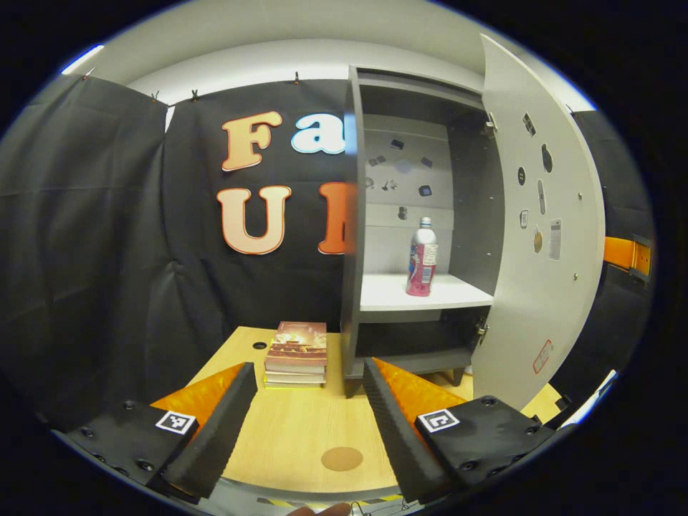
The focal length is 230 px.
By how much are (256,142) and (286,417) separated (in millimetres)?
1144

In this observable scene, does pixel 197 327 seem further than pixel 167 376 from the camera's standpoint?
Yes

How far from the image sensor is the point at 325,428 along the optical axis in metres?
0.419

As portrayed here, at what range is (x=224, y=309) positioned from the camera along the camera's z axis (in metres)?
0.984

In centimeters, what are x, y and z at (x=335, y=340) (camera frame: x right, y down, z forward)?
(-2.5, 38.1, 88.7)

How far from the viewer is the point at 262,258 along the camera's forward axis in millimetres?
906

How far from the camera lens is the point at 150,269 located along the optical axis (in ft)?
2.314

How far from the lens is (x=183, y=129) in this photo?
746 millimetres

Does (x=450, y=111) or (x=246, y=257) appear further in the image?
(x=246, y=257)

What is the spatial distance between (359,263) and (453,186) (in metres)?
0.548

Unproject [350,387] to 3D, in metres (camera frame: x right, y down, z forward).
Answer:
(0.035, 0.444, 0.596)

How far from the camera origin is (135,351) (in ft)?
1.843

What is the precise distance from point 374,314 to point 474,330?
34.6cm

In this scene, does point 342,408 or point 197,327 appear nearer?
point 342,408

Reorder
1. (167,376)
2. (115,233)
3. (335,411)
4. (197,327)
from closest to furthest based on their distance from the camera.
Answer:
(335,411), (115,233), (167,376), (197,327)

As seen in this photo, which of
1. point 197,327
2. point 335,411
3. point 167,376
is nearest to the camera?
point 335,411

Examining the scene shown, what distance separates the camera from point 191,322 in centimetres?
89.1

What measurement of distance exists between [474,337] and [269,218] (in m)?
0.868

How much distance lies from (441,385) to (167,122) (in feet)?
5.705

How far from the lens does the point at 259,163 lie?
843 mm

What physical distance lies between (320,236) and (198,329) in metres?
0.797

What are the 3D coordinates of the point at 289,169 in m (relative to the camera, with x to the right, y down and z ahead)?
(-0.211, -0.416, 0.861)

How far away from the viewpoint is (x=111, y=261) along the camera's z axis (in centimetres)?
52.0
